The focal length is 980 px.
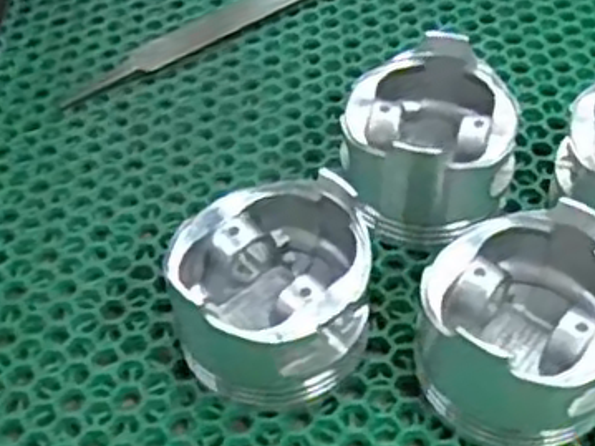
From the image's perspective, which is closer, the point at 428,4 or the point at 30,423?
the point at 30,423

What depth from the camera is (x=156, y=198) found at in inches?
17.15

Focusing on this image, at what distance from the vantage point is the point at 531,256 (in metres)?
0.367

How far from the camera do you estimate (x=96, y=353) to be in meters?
0.381

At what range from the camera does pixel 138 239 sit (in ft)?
1.373

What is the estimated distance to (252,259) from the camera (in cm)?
37.2

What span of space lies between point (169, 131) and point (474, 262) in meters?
0.180

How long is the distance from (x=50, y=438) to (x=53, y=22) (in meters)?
0.253

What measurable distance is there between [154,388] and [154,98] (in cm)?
16.6

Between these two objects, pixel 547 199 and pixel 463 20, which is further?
pixel 463 20

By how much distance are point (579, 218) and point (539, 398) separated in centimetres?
7.1

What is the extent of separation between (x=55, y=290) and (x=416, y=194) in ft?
0.500

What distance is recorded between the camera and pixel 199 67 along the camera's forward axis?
493 mm

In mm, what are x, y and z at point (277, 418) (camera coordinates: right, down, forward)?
(-7, 71, 358)

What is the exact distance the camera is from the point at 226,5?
521mm

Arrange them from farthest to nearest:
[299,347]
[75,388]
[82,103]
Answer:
1. [82,103]
2. [75,388]
3. [299,347]

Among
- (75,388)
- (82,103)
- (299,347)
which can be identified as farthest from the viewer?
(82,103)

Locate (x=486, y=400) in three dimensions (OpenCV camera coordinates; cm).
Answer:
(6.2, 5.8, 32.3)

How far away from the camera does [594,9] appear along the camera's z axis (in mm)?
517

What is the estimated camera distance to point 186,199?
0.435 m

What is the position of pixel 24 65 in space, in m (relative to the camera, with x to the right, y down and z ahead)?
(-0.140, -0.080, 0.501)

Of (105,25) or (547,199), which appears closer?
(547,199)

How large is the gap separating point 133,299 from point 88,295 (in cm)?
1.9
